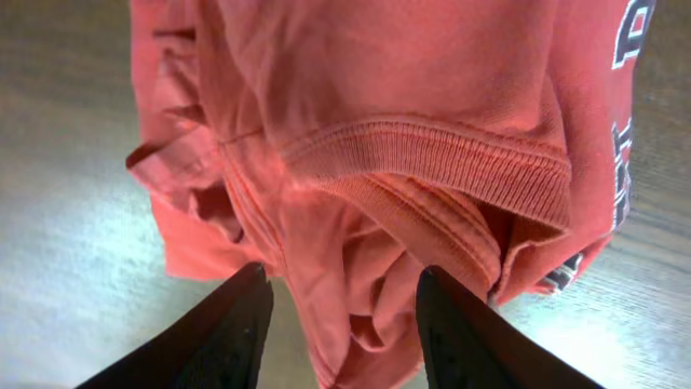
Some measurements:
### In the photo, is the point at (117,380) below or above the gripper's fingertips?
below

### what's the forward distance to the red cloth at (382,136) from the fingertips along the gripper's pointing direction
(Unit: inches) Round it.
1

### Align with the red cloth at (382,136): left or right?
right

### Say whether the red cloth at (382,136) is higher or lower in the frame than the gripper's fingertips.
higher

